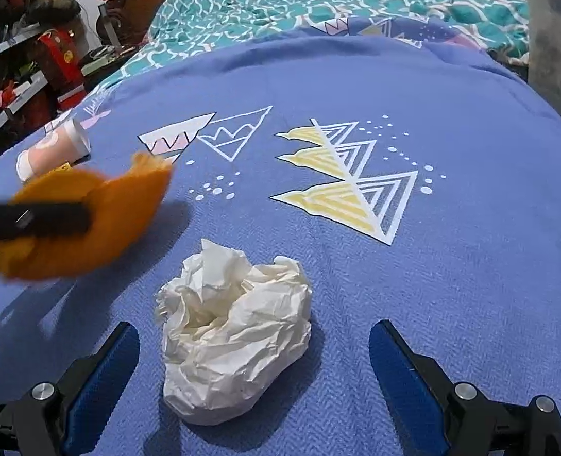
pixel (26,70) / pixel (54,241) distance (centimeters): 215.8
pixel (504,245) distance from lens (centimeters): 14.1
pixel (371,222) distance to camera (centimeters): 16.7
camera-to-pixel (115,39) distance (centimeters): 170.7
